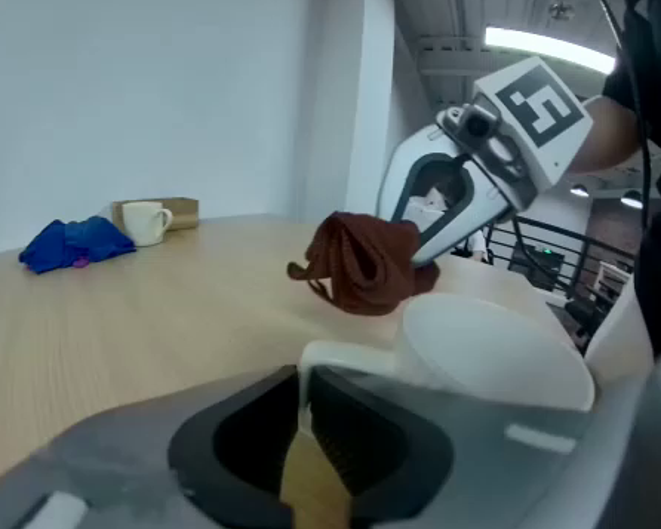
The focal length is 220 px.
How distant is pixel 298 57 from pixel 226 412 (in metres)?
1.140

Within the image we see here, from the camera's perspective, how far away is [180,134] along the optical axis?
50.1cm

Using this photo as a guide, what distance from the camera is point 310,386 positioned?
0.332ft

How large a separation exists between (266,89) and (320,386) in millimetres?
937

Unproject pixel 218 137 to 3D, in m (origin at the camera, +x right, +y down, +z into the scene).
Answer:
(-0.352, -0.416, 0.600)

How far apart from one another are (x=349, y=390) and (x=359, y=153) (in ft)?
3.345

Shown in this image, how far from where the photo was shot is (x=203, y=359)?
0.162m

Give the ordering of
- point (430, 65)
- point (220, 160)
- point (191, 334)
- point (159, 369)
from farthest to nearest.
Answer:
point (430, 65) > point (220, 160) > point (191, 334) > point (159, 369)

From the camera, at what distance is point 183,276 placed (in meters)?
0.281

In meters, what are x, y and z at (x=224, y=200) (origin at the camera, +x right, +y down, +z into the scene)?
(-0.361, -0.220, 0.693)

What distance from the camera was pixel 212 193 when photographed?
25.57 inches

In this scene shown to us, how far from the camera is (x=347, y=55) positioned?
791 millimetres

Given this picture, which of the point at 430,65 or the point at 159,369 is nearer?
the point at 159,369

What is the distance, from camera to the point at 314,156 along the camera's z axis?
952 mm

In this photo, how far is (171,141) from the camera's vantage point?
1.601 ft

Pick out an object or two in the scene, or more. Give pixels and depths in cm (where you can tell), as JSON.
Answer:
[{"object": "cream cup", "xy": [143, 220], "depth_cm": 35.2}, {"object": "bright blue rag", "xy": [77, 242]}]

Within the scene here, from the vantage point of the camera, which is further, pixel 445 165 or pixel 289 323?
pixel 289 323

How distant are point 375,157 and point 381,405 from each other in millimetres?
1162
